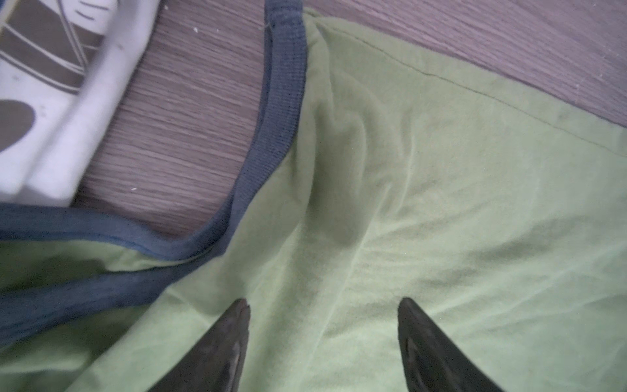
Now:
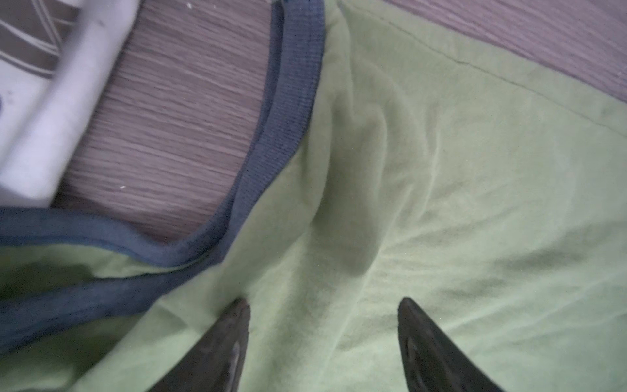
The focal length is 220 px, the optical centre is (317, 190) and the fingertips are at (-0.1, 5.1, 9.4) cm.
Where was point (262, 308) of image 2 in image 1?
[259, 301]
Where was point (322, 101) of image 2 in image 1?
[306, 109]
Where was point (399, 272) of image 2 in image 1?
[380, 264]
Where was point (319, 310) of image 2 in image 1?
[308, 299]
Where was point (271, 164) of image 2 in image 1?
[264, 166]
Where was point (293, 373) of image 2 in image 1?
[285, 358]
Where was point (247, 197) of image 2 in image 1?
[243, 195]
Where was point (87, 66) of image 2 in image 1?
[107, 83]
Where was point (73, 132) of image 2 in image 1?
[92, 140]
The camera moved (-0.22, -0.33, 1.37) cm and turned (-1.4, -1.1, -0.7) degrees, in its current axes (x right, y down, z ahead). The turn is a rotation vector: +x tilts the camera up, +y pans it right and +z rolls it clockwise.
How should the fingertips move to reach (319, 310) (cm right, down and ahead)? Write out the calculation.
Match in image 1: (308, 299)
Lens distortion: small
With the camera's turn undone = (308, 299) rotated by (1.4, 1.1, 0.7) degrees = (311, 292)
Disparity in y = 292 - 310 = -18 px
Pixels from centre = 292 - 190 = 102 px
Depth = (focal length * move down - pixels from centre * move ahead) / disparity = (220 * (-0.33) - 102 * 1.37) / (-18) = (-72.6 - 139.74) / (-18) = -212.34 / (-18) = 11.8 cm
Right of the camera ~ 0.1 cm
Down from the camera ~ 6.1 cm
From the fingertips = (right, down, depth) - fingertips = (0.1, 6.1, 11.8) - (-0.1, 5.1, 9.4) = (0.2, 1.0, 2.4) cm
Between the fingers? no
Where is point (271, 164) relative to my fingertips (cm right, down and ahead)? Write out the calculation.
Match in image 1: (264, 166)
Lens distortion: small
With the camera's turn undone = (264, 166) rotated by (1.4, 1.1, 0.7) degrees = (269, 160)
Disparity in y = 160 - 164 = -4 px, too small to triangulate
Estimated depth ~ 10.4 cm
Right of the camera = (x - centre x) * depth / focal length = (271 - 317) * 10.4 / 220 = -2.2 cm
Down from the camera = (y - centre y) * depth / focal length = (164 - 190) * 10.4 / 220 = -1.2 cm
From the fingertips = (right, down, depth) - fingertips = (-2.2, -1.2, 10.4) - (-0.1, 5.1, 9.4) = (-2.1, -6.3, 1.0) cm
Between the fingers? no
